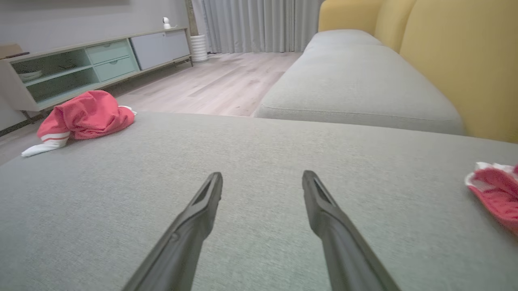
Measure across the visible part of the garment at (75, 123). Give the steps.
Physical size ≈ 8.0 cm
Endpoints: (69, 100), (80, 139)
Size in pixels = √((80 − 69)² + (139 − 100)²) = 41 px
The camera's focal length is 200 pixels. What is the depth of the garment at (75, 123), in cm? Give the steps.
Distance from the camera = focal length × physical size ÷ size in pixels = 200 × 8.0 ÷ 41 = 39.0 cm
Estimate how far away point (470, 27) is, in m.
0.537
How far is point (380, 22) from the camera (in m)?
1.845
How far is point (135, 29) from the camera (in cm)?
236.5
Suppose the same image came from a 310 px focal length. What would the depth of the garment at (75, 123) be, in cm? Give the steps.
Distance from the camera = focal length × physical size ÷ size in pixels = 310 × 8.0 ÷ 41 = 60.5 cm
